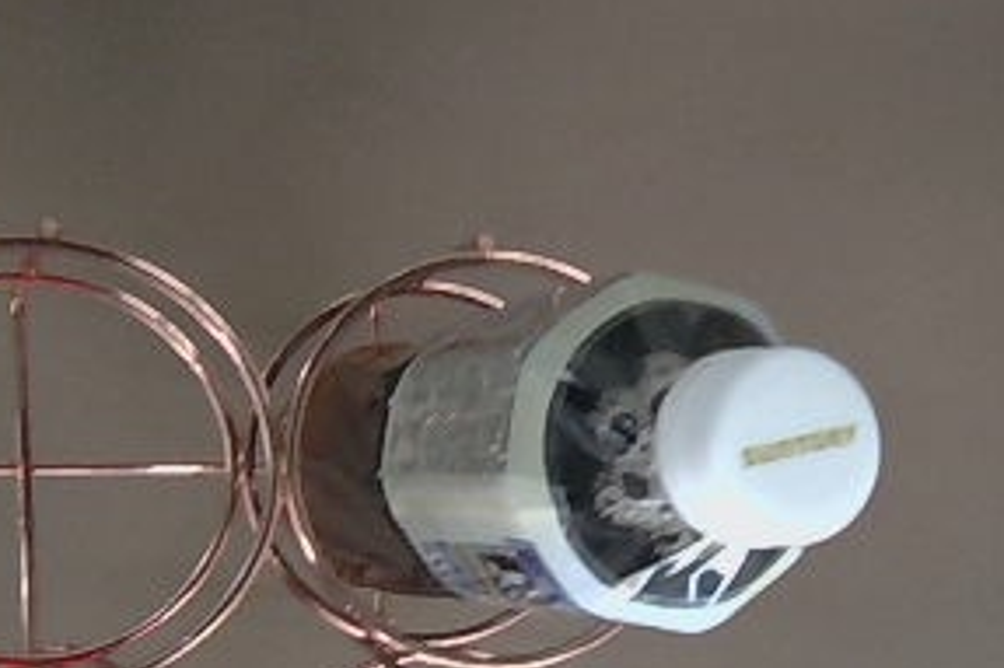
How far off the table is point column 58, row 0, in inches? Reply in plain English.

Its height is 0.0 inches.

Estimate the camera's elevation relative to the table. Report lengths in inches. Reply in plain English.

The camera is at 20.1 inches.

